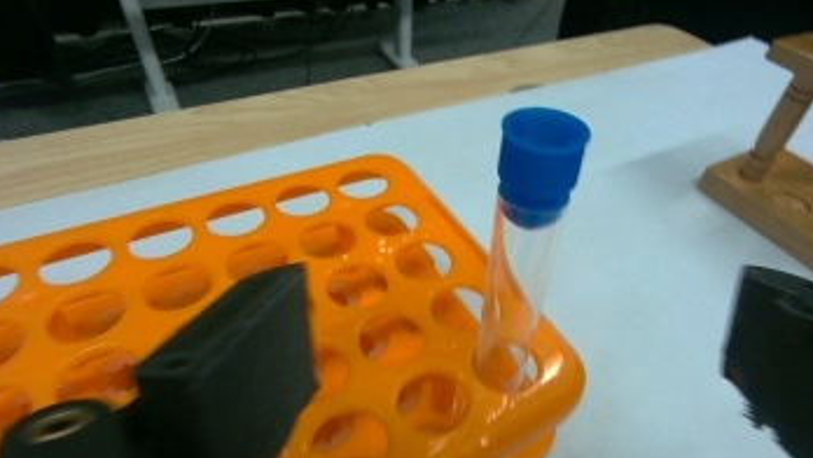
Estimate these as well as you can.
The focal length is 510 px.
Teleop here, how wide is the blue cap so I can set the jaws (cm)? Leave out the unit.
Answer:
1.4
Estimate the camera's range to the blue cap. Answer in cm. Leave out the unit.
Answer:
9.0
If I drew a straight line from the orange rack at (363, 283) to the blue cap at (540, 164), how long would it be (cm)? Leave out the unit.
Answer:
8.1
